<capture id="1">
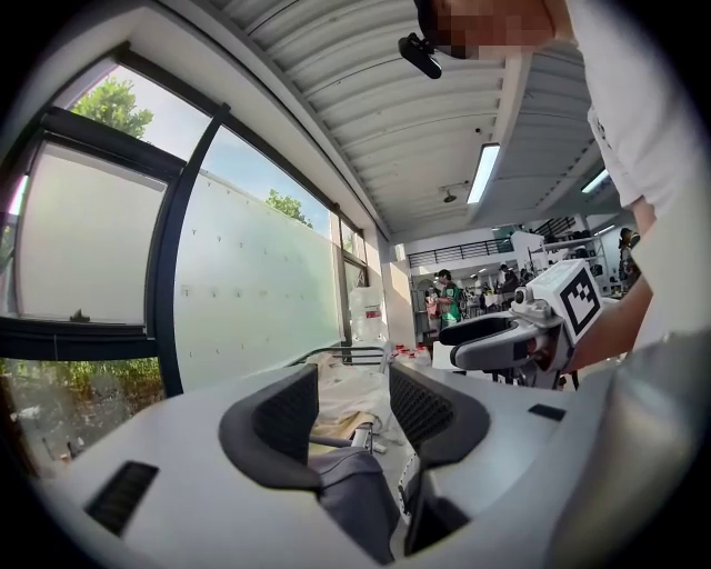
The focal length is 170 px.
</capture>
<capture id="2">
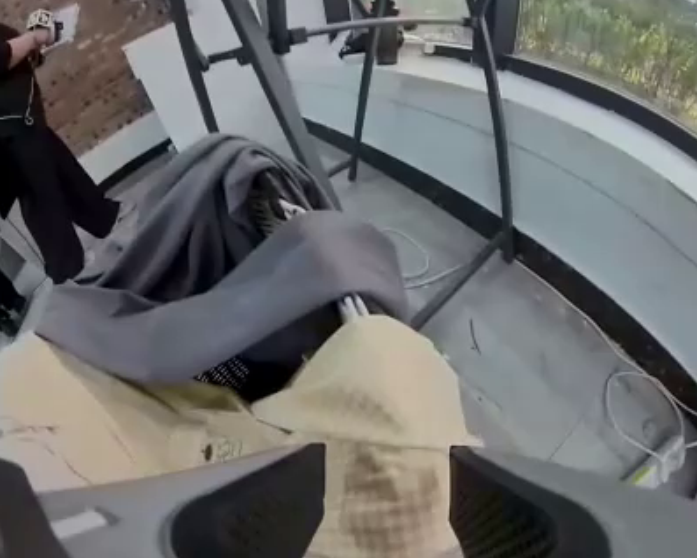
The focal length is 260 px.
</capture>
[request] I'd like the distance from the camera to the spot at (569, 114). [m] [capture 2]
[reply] 0.4 m
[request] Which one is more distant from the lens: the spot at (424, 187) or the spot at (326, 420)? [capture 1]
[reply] the spot at (424, 187)
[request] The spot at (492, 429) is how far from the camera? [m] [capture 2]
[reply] 0.4 m
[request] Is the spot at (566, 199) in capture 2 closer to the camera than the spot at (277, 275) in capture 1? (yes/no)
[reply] yes
